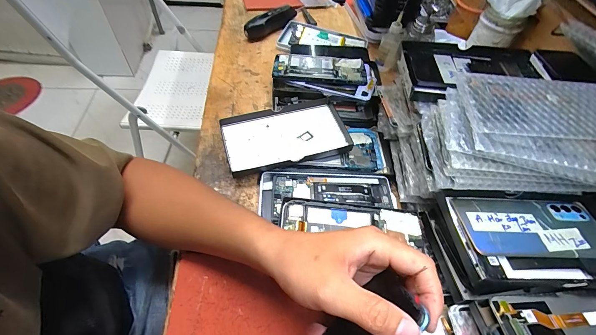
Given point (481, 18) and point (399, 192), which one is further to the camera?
point (481, 18)

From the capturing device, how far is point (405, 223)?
337mm

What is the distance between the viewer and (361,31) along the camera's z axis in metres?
0.67

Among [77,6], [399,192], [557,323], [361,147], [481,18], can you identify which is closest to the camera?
[557,323]

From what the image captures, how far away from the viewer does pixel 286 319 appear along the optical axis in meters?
0.30

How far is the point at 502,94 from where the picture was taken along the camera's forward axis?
0.30 metres

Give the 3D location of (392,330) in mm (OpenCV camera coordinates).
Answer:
(62, 107, 187)

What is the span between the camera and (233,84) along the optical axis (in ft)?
1.67

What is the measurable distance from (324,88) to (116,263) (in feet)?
1.31

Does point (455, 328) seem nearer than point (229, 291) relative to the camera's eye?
Yes

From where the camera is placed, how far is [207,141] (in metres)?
0.43

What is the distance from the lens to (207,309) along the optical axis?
30.1 cm

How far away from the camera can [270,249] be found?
236 millimetres

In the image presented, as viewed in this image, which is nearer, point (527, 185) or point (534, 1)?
point (527, 185)

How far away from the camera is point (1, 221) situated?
0.688ft

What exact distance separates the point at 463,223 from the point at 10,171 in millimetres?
400

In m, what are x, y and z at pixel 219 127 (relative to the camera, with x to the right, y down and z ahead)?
(-0.123, -0.062, 0.448)

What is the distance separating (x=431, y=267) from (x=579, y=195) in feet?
0.83

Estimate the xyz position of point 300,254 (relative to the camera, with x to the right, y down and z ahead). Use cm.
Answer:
(0.2, 6.7, 22.1)

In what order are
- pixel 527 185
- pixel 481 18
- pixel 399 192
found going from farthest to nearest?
pixel 481 18
pixel 399 192
pixel 527 185

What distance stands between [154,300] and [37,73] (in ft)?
4.81

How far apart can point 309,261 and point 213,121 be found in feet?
1.03

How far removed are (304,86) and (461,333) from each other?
1.230 feet
